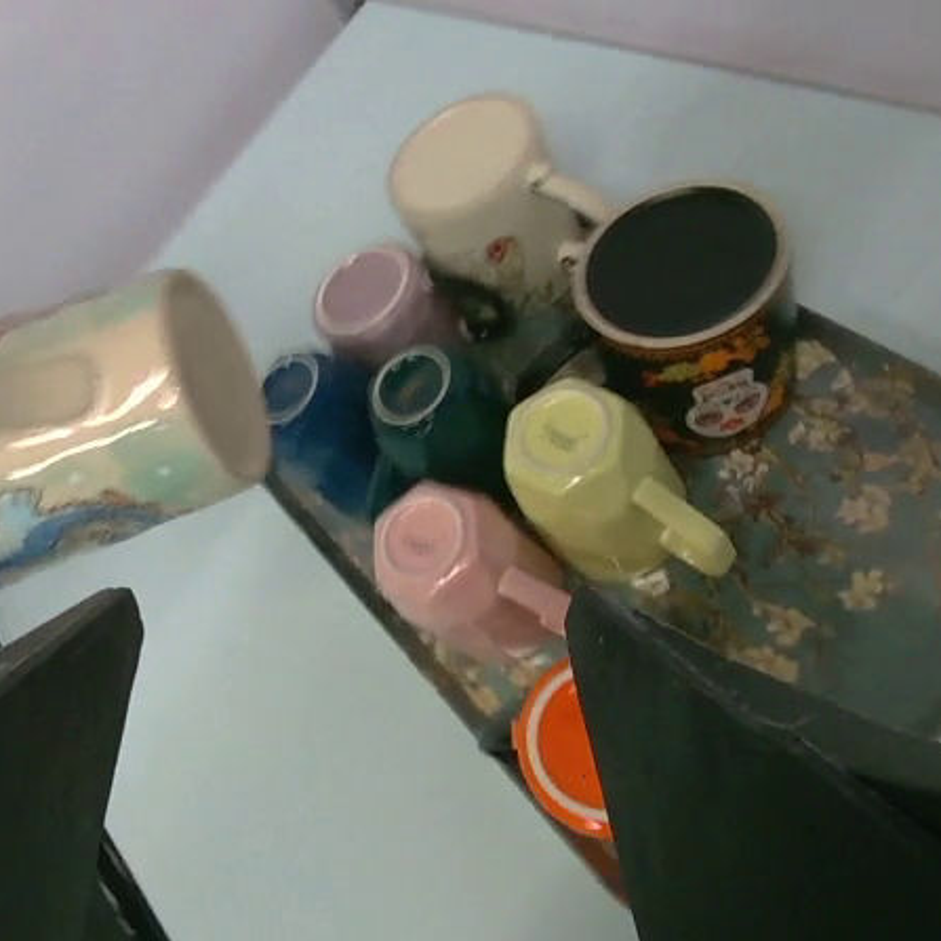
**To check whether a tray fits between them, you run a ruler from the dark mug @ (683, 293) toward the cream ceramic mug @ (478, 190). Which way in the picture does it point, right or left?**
Left.

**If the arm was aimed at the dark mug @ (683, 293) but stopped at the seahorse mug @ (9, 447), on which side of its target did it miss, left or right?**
Left.

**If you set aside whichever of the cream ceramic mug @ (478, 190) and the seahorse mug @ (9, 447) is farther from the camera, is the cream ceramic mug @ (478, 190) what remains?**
No.

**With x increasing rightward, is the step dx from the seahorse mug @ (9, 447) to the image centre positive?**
Yes.

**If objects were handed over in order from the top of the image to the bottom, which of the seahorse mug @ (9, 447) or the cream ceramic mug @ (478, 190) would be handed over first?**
The cream ceramic mug.

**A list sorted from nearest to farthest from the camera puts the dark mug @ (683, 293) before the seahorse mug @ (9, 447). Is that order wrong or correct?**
Wrong.

